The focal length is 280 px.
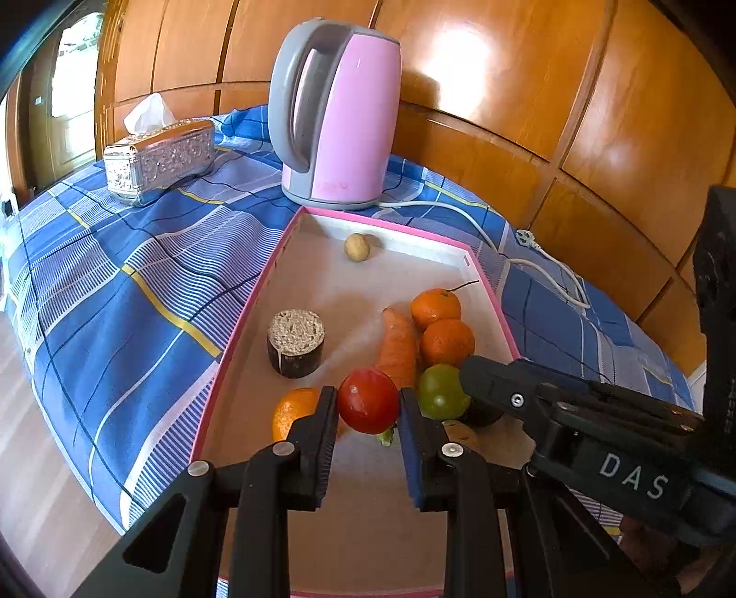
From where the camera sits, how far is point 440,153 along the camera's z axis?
0.422 m

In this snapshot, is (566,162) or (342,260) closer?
(342,260)

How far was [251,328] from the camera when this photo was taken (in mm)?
165

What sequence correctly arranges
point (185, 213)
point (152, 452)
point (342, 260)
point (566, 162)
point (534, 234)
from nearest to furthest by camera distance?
1. point (152, 452)
2. point (342, 260)
3. point (185, 213)
4. point (566, 162)
5. point (534, 234)

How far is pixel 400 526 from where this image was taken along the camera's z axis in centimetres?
11.5

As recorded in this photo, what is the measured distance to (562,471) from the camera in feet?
0.167

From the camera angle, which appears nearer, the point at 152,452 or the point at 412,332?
the point at 152,452

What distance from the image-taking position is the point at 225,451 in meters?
0.120

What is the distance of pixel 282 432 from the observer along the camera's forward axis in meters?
0.114

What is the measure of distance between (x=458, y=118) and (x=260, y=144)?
0.396 meters

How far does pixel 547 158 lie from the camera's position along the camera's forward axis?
0.350m

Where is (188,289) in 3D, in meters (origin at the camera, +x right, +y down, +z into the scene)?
(-0.137, -0.024, 0.188)

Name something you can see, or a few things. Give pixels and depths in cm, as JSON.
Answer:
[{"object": "pink-rimmed tray", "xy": [249, 313], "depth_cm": 16.0}, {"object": "small tan ball", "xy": [357, 247], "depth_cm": 24.8}, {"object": "silver tissue box", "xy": [159, 159], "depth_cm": 26.3}, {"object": "blue checked cloth", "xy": [138, 285], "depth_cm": 17.4}, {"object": "tomato", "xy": [368, 400], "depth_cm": 10.4}]

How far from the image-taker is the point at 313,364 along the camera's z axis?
0.163 m

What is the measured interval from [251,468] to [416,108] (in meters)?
0.533

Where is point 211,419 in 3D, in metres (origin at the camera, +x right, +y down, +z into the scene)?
(-0.072, 0.046, 0.112)

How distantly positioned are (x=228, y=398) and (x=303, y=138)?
27.3cm

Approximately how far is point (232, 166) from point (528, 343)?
49.8cm
